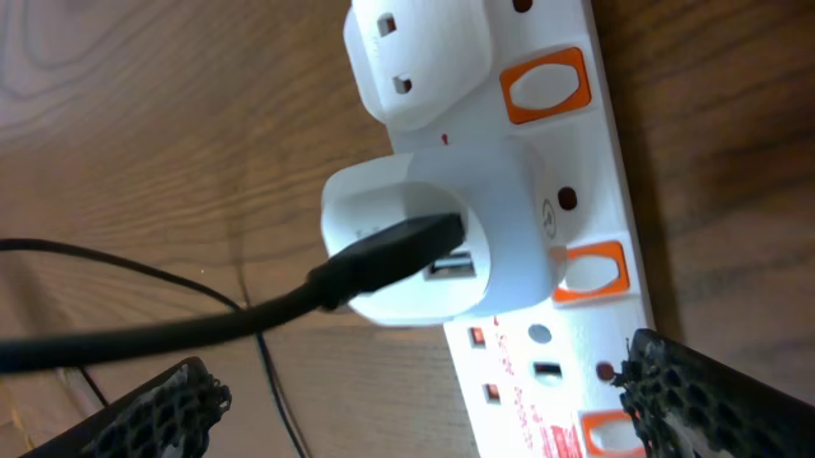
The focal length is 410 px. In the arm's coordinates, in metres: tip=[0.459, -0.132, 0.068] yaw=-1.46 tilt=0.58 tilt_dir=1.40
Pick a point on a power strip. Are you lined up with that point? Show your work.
Power strip: at (539, 355)
Where the gripper would land: (510, 273)
Error right in the image ~ 0.018 m
Error up in the image ~ -0.015 m
Image right, in the arm's axes = (cos(yaw), sin(yaw)) = (cos(-1.46), sin(-1.46)) = (0.111, -0.994)
Image up, in the arm's axes = (-sin(yaw), cos(yaw)) = (0.994, 0.111)
Move = error right * image right + error up * image up = 0.018 * (0.111, -0.994) + (-0.015) * (0.994, 0.111) = (-0.013, -0.020) m
New position = tip + move = (0.459, -0.132) + (-0.013, -0.020) = (0.446, -0.152) m
Length of the move = sqrt((-0.013)**2 + (-0.020)**2) = 0.024 m
Lined up (within 0.02 m)? 0.024 >= 0.02, so no
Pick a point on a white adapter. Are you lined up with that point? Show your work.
White adapter: at (409, 93)
Where the gripper would land: (510, 273)
Error right in the image ~ -0.026 m
Error up in the image ~ 0.064 m
Image right, in the arm's axes = (cos(yaw), sin(yaw)) = (cos(-1.46), sin(-1.46)) = (0.111, -0.994)
Image up, in the arm's axes = (-sin(yaw), cos(yaw)) = (0.994, 0.111)
Move = error right * image right + error up * image up = -0.026 * (0.111, -0.994) + 0.064 * (0.994, 0.111) = (0.061, 0.033) m
New position = tip + move = (0.459, -0.132) + (0.061, 0.033) = (0.520, -0.099) m
Length of the move = sqrt(0.061**2 + 0.033**2) = 0.069 m
Lined up (within 0.02 m)? 0.069 >= 0.02, so no
